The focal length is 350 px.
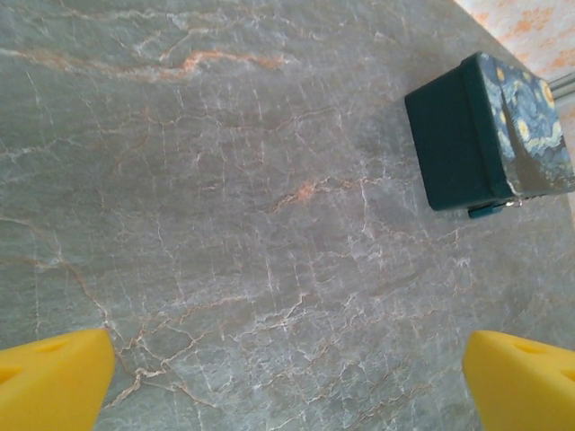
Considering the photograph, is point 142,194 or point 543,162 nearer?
point 142,194

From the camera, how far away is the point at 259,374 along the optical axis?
0.671 feet

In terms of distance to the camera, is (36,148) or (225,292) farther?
(225,292)

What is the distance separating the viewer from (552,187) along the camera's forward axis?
1.094 feet

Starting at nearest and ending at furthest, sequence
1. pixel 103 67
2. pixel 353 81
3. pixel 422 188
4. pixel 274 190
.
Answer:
1. pixel 103 67
2. pixel 274 190
3. pixel 353 81
4. pixel 422 188

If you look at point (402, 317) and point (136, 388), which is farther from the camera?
point (402, 317)

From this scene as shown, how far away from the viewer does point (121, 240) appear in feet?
0.580

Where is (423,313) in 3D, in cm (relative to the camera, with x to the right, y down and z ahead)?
(12.1, 8.4, 30.3)

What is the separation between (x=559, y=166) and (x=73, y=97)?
0.429 m

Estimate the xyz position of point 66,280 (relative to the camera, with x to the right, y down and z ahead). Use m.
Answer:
(-0.099, 0.029, 0.160)

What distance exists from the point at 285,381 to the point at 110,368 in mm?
141

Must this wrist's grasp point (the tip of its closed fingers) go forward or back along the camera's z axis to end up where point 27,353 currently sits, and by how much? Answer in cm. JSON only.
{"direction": "back", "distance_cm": 1.7}

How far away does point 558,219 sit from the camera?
0.539 m

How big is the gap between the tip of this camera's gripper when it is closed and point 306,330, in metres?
0.143

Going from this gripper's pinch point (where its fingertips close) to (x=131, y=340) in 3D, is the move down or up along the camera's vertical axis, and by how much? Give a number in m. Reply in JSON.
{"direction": "down", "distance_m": 0.026}

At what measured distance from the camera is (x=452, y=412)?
29.8 centimetres

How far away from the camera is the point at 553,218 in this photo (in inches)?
20.84

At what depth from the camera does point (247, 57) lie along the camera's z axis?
0.249 meters

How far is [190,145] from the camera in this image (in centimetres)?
20.9

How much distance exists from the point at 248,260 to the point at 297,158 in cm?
8.6

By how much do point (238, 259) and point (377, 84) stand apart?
227mm

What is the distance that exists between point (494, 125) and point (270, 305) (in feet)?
0.766

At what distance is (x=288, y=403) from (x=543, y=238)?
46.1 centimetres

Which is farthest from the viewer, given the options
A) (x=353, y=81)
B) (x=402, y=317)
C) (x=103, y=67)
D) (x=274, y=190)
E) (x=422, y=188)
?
(x=422, y=188)

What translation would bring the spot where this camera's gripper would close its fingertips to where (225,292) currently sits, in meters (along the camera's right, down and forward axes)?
(-0.034, 0.009, 0.110)

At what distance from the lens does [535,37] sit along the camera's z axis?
1.935 ft

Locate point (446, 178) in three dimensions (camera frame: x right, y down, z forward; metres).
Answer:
(0.151, -0.035, 0.323)
